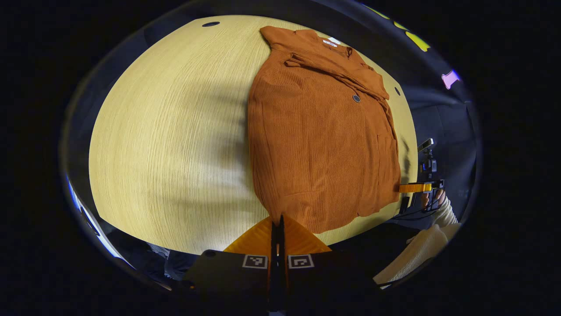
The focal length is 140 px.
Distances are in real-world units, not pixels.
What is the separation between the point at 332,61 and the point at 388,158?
0.33 meters

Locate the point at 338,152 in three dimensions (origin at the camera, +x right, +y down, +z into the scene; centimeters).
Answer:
(11.7, -1.8, 25.3)

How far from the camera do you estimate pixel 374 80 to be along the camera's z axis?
0.30 meters

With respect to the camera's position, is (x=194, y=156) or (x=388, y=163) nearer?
(x=194, y=156)

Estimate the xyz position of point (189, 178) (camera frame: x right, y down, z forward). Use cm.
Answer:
(-13.0, 2.9, 17.6)

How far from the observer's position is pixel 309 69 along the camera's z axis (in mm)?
235

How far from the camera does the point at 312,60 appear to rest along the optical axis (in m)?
0.22

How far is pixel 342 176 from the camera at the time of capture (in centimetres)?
25.4

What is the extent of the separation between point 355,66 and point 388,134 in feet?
0.85

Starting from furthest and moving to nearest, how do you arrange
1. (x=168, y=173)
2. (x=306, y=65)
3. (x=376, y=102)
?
(x=376, y=102), (x=306, y=65), (x=168, y=173)

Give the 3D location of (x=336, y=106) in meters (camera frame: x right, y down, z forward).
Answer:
(0.121, -0.127, 0.252)

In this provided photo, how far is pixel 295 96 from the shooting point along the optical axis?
0.724 ft

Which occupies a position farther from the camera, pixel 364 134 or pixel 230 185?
pixel 364 134

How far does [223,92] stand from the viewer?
0.19 metres

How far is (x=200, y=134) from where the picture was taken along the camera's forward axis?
7.10 inches

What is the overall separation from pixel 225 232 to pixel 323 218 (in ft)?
0.57

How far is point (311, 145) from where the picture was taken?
236mm

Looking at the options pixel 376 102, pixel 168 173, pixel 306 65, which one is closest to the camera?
pixel 168 173

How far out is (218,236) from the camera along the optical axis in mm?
188

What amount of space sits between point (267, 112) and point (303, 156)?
0.323 ft

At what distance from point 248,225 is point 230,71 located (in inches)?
11.86

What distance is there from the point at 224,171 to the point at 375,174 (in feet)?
1.09
